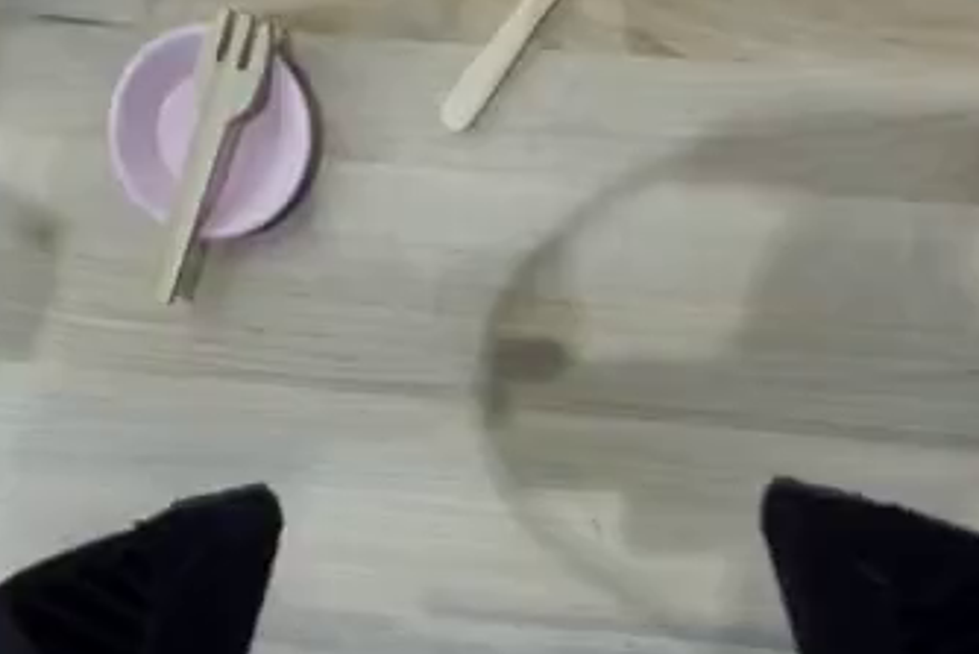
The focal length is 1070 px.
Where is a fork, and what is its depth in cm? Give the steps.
Position in the image: (241, 39)
Opposite edges: (175, 300), (246, 16)
Size in pixels = √((246 - 175)² + (300 - 16)²) = 293 px
Real size ≈ 11.1 cm
Depth = focal length · real size / size in pixels = 1070 · 11.1 / 293 = 40.5 cm
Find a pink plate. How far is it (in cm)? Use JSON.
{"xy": [150, 112], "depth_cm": 41.4}
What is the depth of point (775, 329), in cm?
41.0
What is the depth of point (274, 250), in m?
0.425
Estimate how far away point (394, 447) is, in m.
0.433
